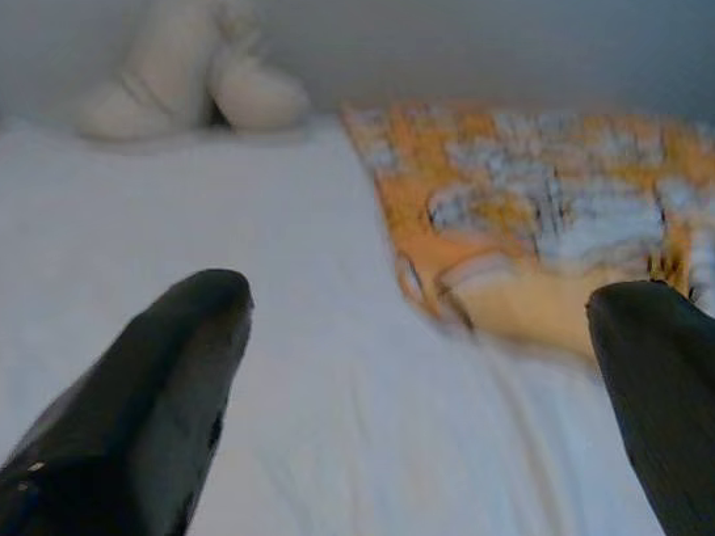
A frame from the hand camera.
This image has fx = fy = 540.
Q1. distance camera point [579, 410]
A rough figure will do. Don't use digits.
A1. Three hundred ninety millimetres

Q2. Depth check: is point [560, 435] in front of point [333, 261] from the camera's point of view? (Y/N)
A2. Y

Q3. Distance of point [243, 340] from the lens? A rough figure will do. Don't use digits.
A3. One hundred four millimetres

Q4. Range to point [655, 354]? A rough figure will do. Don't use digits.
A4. Seventy-seven millimetres

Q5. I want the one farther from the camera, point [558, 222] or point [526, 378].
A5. Point [558, 222]

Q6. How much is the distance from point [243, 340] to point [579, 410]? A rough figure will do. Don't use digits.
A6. Three hundred fifty-two millimetres

